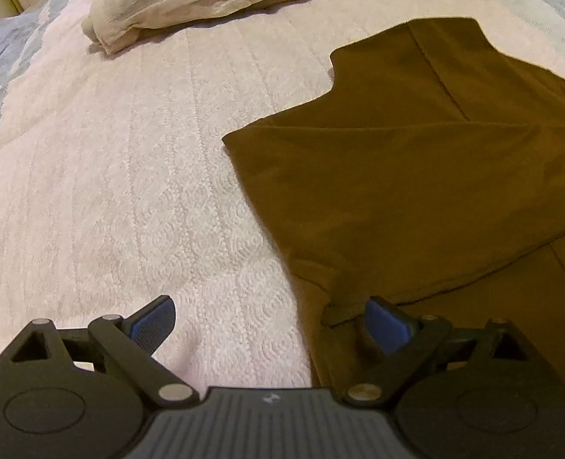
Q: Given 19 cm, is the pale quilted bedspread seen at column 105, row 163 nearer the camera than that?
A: no
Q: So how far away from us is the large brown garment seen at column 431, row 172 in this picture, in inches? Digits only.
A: 8.5
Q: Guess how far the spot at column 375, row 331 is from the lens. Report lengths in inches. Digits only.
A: 4.9
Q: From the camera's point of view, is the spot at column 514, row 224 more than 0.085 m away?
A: yes
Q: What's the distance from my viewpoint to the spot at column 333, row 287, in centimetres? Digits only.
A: 18.3
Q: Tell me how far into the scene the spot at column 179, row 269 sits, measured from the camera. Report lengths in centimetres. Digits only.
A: 21.6
